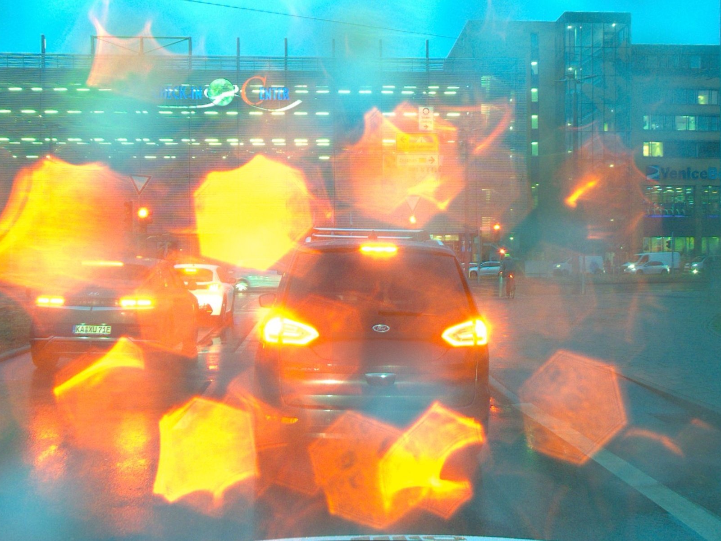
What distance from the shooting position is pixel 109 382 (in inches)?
393

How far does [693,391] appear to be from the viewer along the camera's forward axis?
8517 mm

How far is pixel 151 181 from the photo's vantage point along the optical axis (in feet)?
85.5

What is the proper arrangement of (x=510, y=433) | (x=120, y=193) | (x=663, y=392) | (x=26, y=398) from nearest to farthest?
(x=510, y=433), (x=663, y=392), (x=26, y=398), (x=120, y=193)

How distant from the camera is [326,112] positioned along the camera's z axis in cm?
2723

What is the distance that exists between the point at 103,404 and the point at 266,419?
5.78 metres

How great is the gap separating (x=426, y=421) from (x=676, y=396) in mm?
4826

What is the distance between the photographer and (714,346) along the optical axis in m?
11.7

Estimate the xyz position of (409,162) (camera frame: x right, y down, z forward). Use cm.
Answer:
(185, -391, 2745)

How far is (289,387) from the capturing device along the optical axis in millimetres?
5063

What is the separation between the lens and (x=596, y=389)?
9044 millimetres

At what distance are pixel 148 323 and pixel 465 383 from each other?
6.30 metres

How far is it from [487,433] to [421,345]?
738 mm

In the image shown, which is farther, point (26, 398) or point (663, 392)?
point (26, 398)

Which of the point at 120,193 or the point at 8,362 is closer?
the point at 8,362

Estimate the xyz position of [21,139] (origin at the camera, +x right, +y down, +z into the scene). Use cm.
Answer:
(-3715, -1370, 8030)

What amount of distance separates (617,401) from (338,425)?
15.3 ft

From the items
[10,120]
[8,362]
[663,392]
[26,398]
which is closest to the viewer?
[663,392]

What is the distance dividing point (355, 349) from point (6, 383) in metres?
6.42

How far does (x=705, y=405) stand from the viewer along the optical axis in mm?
7873

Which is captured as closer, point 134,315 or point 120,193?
point 134,315

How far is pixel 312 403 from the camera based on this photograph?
5016 mm

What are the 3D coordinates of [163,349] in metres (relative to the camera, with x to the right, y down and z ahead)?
(-2.78, 1.06, 10.33)
